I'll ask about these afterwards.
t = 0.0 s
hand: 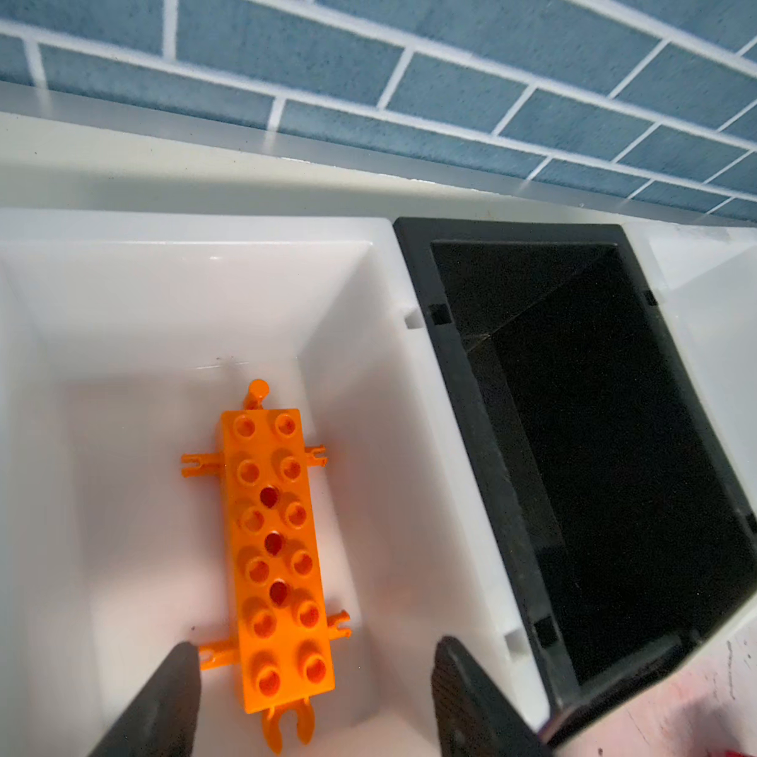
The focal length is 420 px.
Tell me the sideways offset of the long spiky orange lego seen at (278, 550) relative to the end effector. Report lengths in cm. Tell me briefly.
Roughly 1.4cm left.
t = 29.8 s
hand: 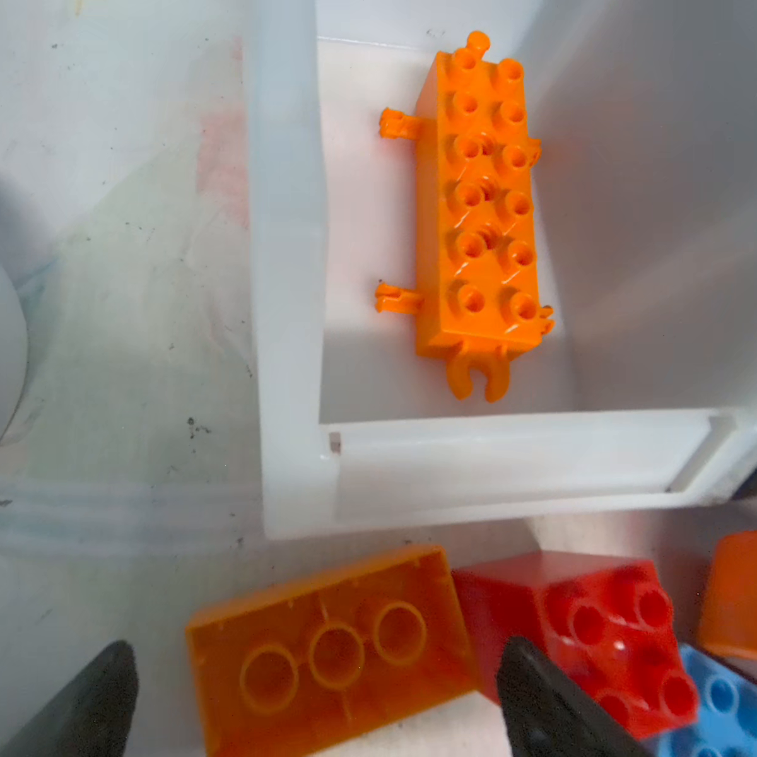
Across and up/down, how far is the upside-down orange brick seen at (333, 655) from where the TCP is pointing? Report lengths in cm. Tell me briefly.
Correction is 0.4cm right and 0.8cm down.
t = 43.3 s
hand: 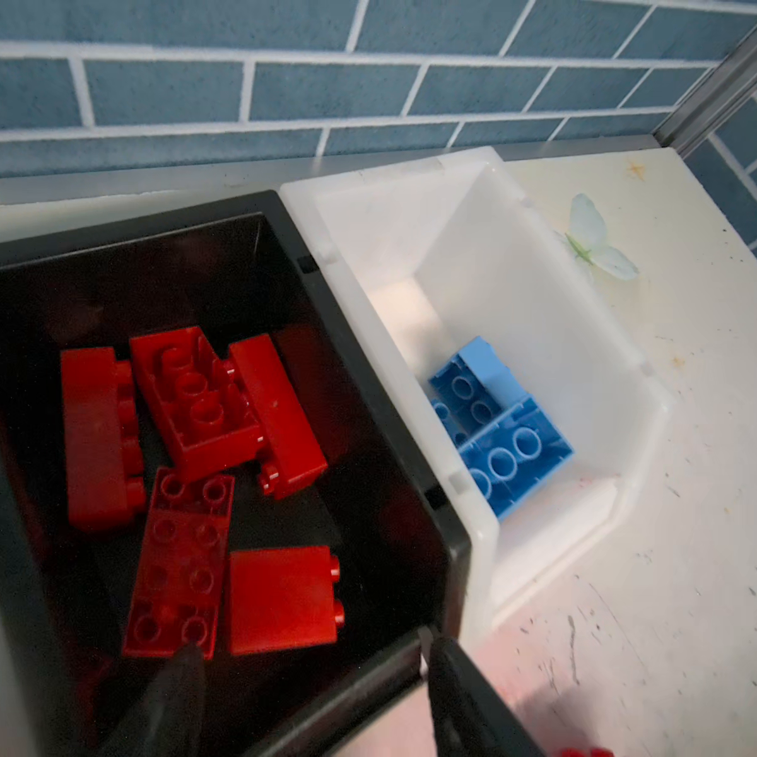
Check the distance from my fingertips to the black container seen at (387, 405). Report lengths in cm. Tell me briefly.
It's 7.3cm.
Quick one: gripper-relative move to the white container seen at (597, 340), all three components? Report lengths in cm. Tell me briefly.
12.6cm right, 2.6cm up and 11.9cm forward in the gripper frame.
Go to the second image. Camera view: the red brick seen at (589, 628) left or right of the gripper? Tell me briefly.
The red brick seen at (589, 628)? right.
